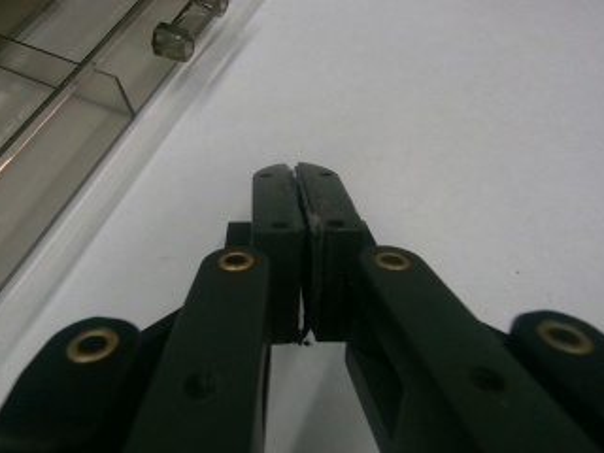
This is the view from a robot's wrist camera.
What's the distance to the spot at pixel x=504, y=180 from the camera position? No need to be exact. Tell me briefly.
About 129 millimeters.
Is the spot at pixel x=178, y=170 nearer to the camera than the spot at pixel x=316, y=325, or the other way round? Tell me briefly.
Closer: the spot at pixel x=316, y=325
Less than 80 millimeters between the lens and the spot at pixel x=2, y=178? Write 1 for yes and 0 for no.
0
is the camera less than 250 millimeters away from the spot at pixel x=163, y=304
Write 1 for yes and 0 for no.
1
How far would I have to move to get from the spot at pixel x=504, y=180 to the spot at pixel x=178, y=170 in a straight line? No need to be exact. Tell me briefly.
Looks like 101 millimeters.
